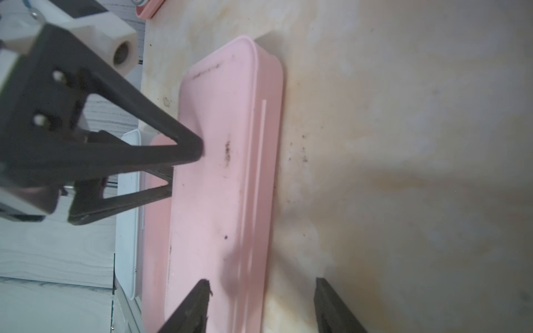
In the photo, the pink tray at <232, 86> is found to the left of the gripper.
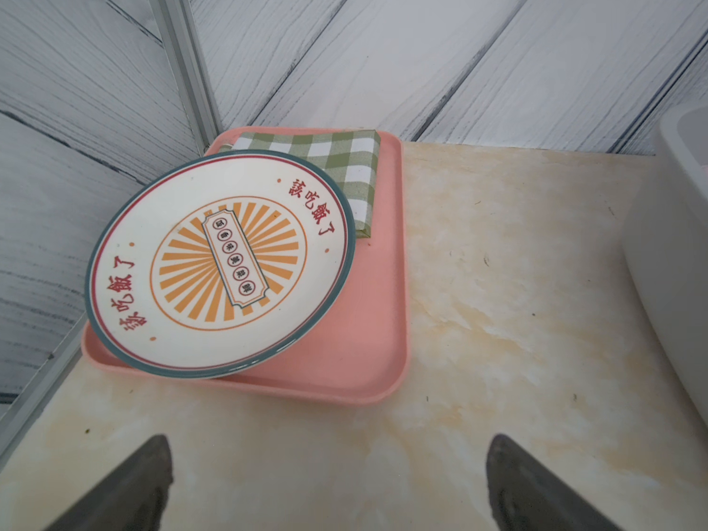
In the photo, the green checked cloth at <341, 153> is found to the right of the gripper.
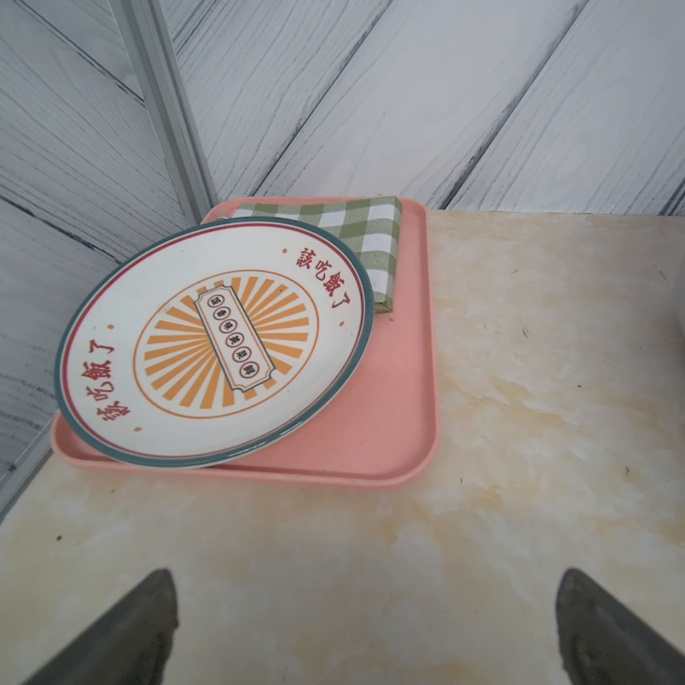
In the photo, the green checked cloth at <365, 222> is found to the right of the gripper.
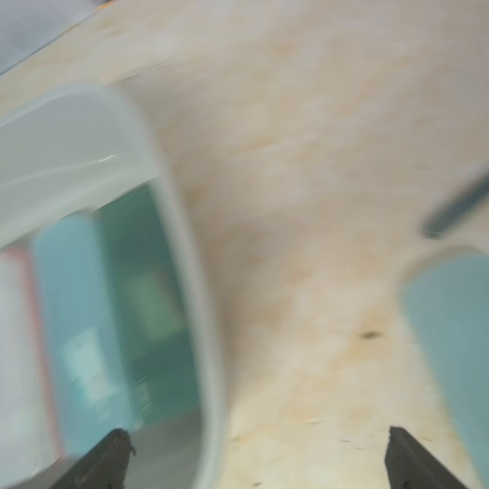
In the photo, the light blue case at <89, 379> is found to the left of the gripper.
